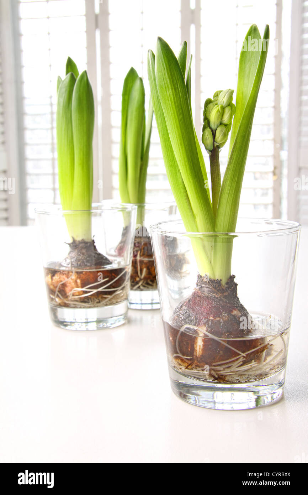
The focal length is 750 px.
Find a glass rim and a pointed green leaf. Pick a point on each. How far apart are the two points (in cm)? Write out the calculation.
Glass rim: at (283, 230), depth ≈ 39.5 cm
Pointed green leaf: at (175, 172), depth ≈ 42.7 cm
Difference in the image plane ≈ 6.5 cm
Depth difference = 42.7 - 39.5 = 3.2 cm
Straight-line distance = √(difference in the image plane² + depth difference²) = √(6.5² + 3.2²) = 7.2 cm
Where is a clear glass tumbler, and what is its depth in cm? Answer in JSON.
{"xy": [228, 312], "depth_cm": 39.9}
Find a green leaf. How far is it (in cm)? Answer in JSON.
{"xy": [238, 149], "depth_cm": 40.6}
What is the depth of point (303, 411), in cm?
40.2
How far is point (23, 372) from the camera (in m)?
0.46
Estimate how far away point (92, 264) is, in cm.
54.1
